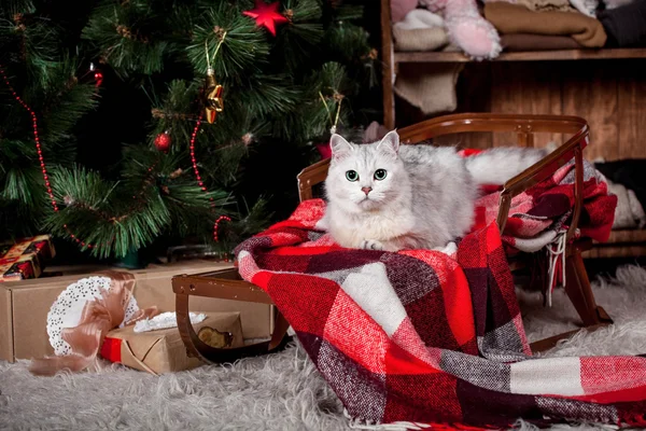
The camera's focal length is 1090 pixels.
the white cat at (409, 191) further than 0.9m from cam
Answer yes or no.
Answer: yes
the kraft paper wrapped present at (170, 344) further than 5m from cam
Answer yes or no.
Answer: no
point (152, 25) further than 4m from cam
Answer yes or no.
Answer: no
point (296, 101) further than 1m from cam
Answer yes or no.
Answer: yes
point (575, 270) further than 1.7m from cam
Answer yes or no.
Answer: yes
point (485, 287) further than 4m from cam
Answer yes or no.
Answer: no
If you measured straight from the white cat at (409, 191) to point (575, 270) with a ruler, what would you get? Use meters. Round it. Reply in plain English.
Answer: The direct distance between the white cat at (409, 191) and point (575, 270) works out to 0.4m.
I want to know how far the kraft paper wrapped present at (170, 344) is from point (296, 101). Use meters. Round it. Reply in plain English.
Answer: Between the kraft paper wrapped present at (170, 344) and point (296, 101), the distance is 0.7m.
